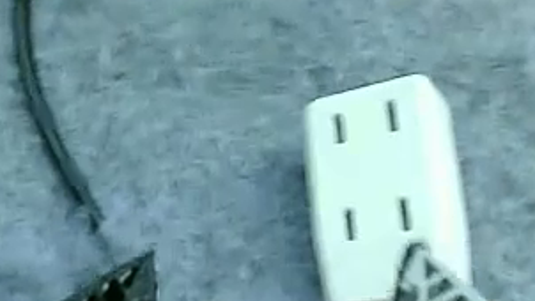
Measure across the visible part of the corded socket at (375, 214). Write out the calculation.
Actual size ~ 3.3 cm
Edge pixels: (310, 224), (462, 203)
Apparent size = sqrt((462 - 310)**2 + (224 - 203)**2) = 153 px
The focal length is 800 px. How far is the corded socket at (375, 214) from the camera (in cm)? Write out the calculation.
Distance = focal length * actual size / apparent size = 800 * 3.3 / 153 = 17.3 cm
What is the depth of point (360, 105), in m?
0.18
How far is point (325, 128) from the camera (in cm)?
18.2
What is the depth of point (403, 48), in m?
0.21
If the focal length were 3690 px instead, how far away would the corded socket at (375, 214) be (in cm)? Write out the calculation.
Distance = focal length * actual size / apparent size = 3690 * 3.3 / 153 = 79.6 cm
